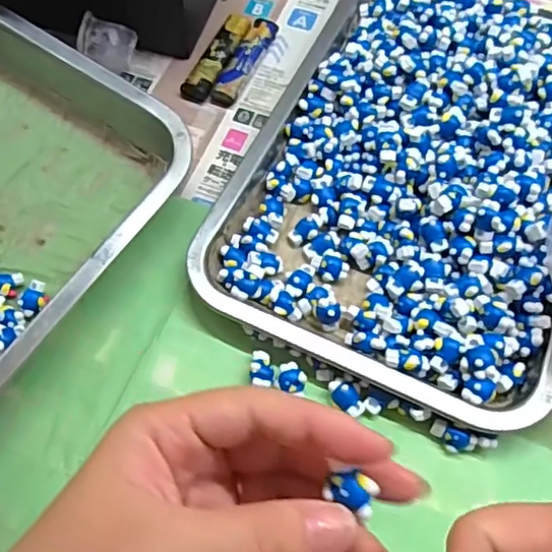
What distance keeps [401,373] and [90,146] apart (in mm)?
251

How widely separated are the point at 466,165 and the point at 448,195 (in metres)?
0.03

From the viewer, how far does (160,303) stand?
35.4cm

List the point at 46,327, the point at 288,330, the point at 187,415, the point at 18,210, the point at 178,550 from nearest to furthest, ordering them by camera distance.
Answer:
the point at 178,550 < the point at 187,415 < the point at 46,327 < the point at 288,330 < the point at 18,210

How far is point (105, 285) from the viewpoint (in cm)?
35.2

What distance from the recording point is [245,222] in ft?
1.22

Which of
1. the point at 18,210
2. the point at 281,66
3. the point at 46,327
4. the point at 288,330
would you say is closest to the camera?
the point at 46,327

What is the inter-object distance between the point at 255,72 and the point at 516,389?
27.6 centimetres

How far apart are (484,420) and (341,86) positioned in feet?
0.73

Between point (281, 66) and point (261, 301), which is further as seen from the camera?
point (281, 66)

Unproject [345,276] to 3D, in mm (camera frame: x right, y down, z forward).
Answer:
(40, 0, 357)

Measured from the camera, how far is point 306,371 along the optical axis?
332 mm

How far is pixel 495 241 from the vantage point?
0.34m

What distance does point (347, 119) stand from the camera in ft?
1.29

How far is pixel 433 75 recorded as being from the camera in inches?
15.55

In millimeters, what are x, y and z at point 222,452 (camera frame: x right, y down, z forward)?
(-19, 61, 205)

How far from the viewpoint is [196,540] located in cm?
16.5

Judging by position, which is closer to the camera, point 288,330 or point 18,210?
point 288,330

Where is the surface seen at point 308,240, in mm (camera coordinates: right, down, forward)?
(19, -21, 368)

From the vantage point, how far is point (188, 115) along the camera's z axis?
16.46 inches

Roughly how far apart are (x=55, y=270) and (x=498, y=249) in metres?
0.26

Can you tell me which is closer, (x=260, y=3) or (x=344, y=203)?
(x=344, y=203)

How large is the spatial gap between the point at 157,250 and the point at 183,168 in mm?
54
